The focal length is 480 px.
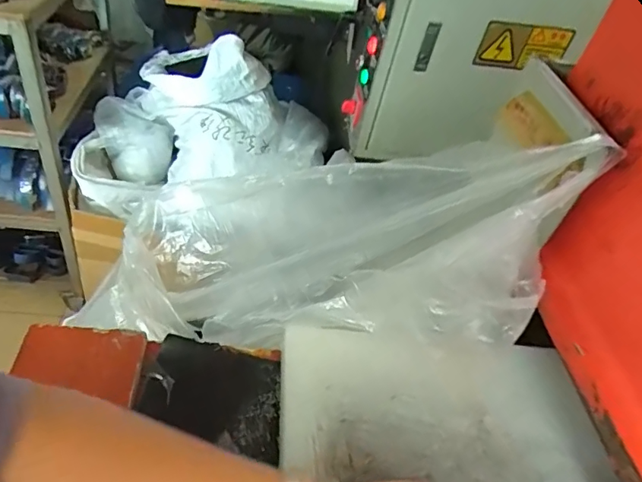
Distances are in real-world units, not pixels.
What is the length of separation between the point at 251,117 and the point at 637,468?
1.098 metres

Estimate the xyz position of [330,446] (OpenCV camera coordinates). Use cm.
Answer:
(0.7, 16.9, 40.0)

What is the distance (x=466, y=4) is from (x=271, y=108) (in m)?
0.629

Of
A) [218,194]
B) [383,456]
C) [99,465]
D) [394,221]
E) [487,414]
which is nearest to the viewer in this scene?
[99,465]

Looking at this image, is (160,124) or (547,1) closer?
(547,1)

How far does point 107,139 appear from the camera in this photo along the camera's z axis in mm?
1243

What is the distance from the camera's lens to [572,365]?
444 millimetres

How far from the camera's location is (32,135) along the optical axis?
1046mm

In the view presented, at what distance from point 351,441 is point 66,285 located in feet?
4.486

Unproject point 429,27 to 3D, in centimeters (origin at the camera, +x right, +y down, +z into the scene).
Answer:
(17.7, -35.2, 81.9)

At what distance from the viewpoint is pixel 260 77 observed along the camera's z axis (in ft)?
4.144

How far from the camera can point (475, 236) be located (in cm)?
46.4

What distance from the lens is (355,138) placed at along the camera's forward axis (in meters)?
1.037

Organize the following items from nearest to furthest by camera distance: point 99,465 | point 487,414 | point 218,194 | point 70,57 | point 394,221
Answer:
1. point 99,465
2. point 487,414
3. point 394,221
4. point 218,194
5. point 70,57

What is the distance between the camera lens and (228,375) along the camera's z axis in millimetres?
443

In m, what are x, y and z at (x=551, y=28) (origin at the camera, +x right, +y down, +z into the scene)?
(0.381, -0.353, 0.844)

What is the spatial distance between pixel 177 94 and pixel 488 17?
77.9 centimetres

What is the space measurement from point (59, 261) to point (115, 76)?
1.120 m

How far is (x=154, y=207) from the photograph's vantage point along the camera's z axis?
2.300ft

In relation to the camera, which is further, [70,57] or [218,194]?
[70,57]

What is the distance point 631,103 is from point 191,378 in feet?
1.457

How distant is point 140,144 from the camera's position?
1.299m

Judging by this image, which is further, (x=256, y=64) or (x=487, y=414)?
(x=256, y=64)
